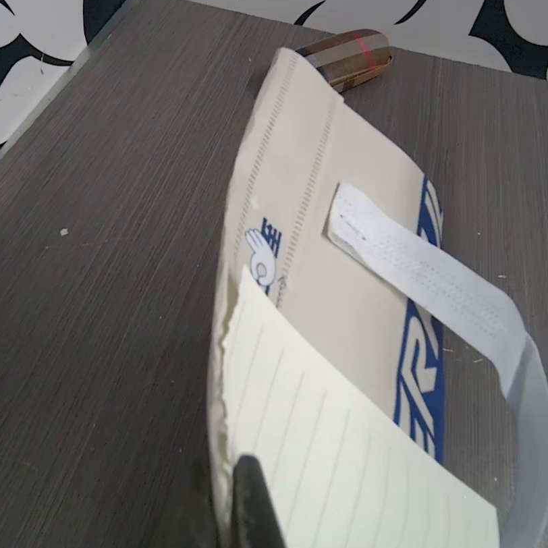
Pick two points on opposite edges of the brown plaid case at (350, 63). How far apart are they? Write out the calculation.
Physical size ≈ 6.1 cm
Opposite edges: (337, 34), (359, 84)
Apparent size = √((359 - 337)² + (84 - 34)²) = 55 px
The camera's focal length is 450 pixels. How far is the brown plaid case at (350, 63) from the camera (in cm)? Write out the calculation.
Depth = focal length × physical size / apparent size = 450 × 6.1 / 55 = 49.9 cm
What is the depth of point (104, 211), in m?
0.429
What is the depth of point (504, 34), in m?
0.594
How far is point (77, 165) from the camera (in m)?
0.464
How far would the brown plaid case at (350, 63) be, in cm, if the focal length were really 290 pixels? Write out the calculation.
Depth = focal length × physical size / apparent size = 290 × 6.1 / 55 = 32.2 cm
